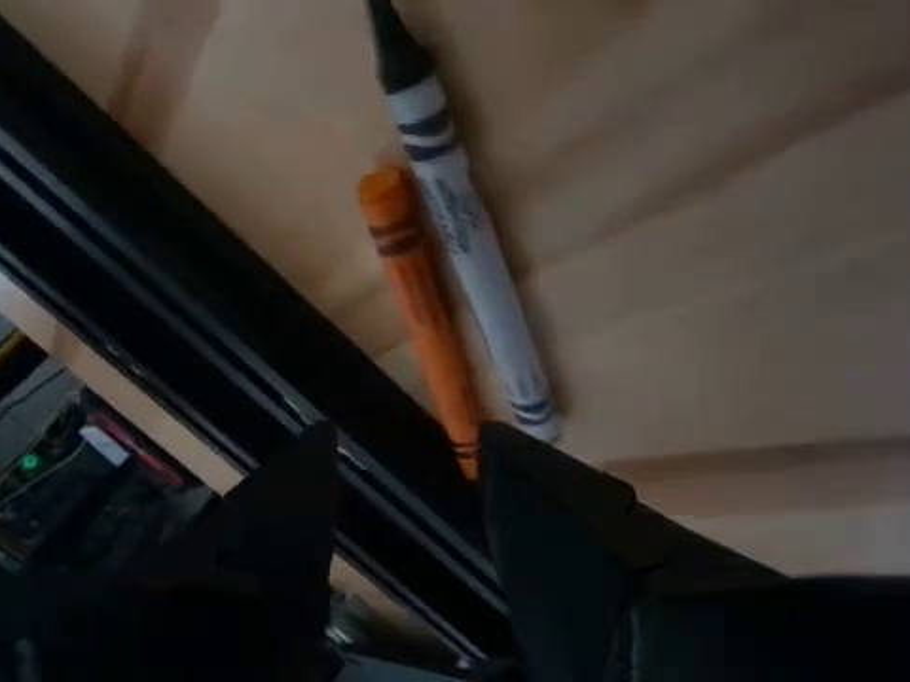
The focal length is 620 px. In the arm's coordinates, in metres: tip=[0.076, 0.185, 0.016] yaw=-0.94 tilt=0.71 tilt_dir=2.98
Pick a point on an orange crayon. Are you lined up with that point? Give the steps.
Orange crayon: at (416, 311)
Spot straight below the gripper: (481, 359)
Offset right in the image: about -0.014 m
Offset up in the image: about 0.009 m
Image right, in the arm's axes = (cos(yaw), sin(yaw)) = (cos(-0.94), sin(-0.94)) = (0.590, -0.808)
Image up, in the arm's axes = (-sin(yaw), cos(yaw)) = (0.808, 0.590)
Move = offset right * image right + offset up * image up = -0.014 * (0.590, -0.808) + 0.009 * (0.808, 0.590) = (-0.001, 0.017) m
Target = tip + move = (0.076, 0.185) + (-0.001, 0.017) = (0.075, 0.202) m
Length of the move = sqrt((-0.001)^2 + 0.017^2) = 0.017 m
Lined up (within 0.02 m)? 0.017 < 0.02, so yes
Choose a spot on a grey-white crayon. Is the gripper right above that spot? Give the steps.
Grey-white crayon: at (459, 239)
Spot straight below the gripper: (481, 359)
Offset right in the image: about -0.007 m
Offset up in the image: about 0.028 m
Image right, in the arm's axes = (cos(yaw), sin(yaw)) = (cos(-0.94), sin(-0.94)) = (0.590, -0.808)
Image up, in the arm's axes = (-sin(yaw), cos(yaw)) = (0.808, 0.590)
Move = offset right * image right + offset up * image up = -0.007 * (0.590, -0.808) + 0.028 * (0.808, 0.590) = (0.018, 0.022) m
Target = tip + move = (0.076, 0.185) + (0.018, 0.022) = (0.094, 0.207) m
Length of the move = sqrt(0.018^2 + 0.022^2) = 0.028 m
Lined up (within 0.02 m)? 0.028 >= 0.02, so no
